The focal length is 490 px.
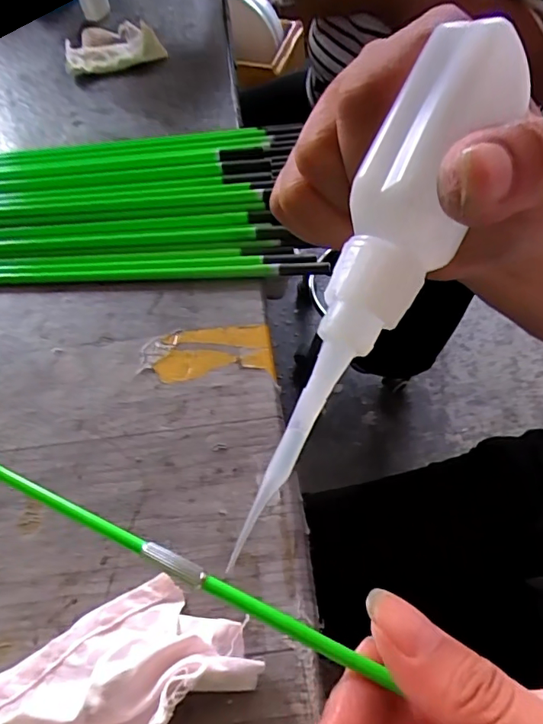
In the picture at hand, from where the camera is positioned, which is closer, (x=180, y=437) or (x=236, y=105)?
(x=180, y=437)

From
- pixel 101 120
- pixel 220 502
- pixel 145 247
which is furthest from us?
pixel 101 120

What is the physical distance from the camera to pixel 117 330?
34.6 centimetres

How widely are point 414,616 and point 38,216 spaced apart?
1.290 ft

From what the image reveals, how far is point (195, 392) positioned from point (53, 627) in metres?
0.15

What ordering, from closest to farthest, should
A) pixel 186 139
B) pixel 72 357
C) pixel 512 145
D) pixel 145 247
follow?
pixel 512 145 < pixel 72 357 < pixel 145 247 < pixel 186 139

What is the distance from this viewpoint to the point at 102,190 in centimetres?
40.0

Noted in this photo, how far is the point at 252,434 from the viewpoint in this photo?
0.987 feet

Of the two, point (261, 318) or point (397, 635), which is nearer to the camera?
point (397, 635)

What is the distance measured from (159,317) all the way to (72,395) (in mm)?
79

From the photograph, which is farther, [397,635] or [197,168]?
[197,168]

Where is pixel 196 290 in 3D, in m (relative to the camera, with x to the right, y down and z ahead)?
(-0.055, -0.052, 0.361)

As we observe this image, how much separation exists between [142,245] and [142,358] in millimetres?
99

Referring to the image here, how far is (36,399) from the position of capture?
320 mm

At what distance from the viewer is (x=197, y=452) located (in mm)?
296

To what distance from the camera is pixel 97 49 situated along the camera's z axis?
1.725ft

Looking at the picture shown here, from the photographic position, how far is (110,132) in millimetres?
467

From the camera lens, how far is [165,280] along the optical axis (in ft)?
1.20

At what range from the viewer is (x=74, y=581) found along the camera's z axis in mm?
260

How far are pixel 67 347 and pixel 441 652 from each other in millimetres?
298

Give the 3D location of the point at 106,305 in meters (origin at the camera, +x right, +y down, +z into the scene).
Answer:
(-0.119, -0.041, 0.357)

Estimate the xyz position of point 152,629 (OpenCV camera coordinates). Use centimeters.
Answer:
(-5.8, 13.0, 24.1)
